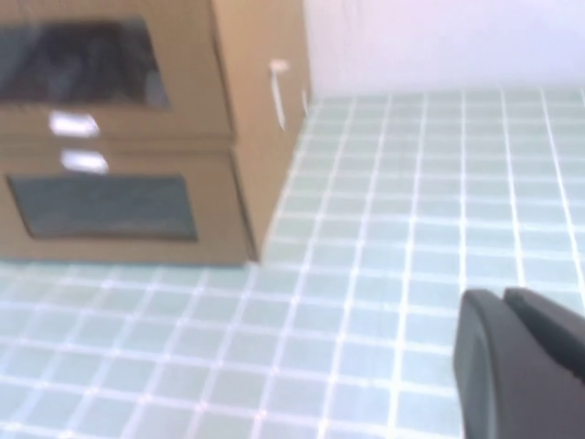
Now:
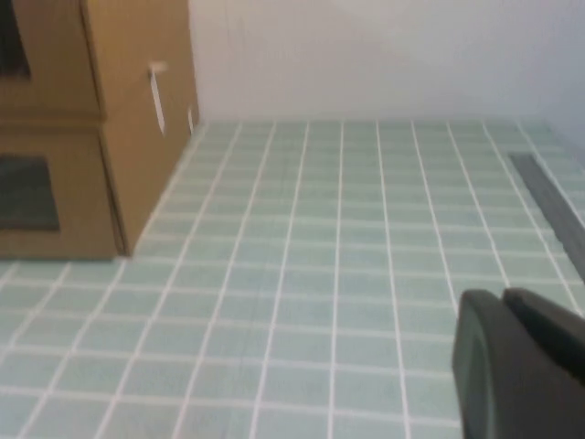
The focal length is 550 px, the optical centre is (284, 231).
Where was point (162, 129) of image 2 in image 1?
[282, 125]
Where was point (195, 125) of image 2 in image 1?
[309, 104]
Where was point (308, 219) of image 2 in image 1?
[430, 218]
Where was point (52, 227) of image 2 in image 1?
[191, 237]
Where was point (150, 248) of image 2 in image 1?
[276, 252]
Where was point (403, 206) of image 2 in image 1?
[533, 201]
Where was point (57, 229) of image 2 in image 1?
[195, 239]
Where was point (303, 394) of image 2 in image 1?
[434, 423]
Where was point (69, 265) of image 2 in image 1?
[206, 271]
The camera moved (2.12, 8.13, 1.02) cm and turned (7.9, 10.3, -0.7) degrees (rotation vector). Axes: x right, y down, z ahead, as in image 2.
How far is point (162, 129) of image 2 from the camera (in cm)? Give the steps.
Match in image 1: (282, 125)
Lens distortion: small
Without the rotation = (282, 125) rotated by (-7.9, -10.3, 0.7) degrees = (184, 201)
Parallax in y = 201 - 129 = 72 px
Pixels from centre = 201 - 231 = -30 px
Depth = (focal length * move down - pixels from centre * move ahead) / parallax = (550 * 8.13 - (-30) * 1.02) / 72 = (4471.5 - (-30.6)) / 72 = 4502.1 / 72 = 62.5 cm
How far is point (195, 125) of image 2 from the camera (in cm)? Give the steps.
Match in image 1: (309, 104)
Lens distortion: small
Without the rotation = (309, 104) rotated by (-7.9, -10.3, 0.7) degrees = (211, 181)
Parallax in y = 181 - 125 = 56 px
Pixels from centre = 181 - 231 = -50 px
Depth = (focal length * move down - pixels from centre * move ahead) / parallax = (550 * 8.13 - (-50) * 1.02) / 56 = (4471.5 - (-51)) / 56 = 4522.5 / 56 = 80.8 cm
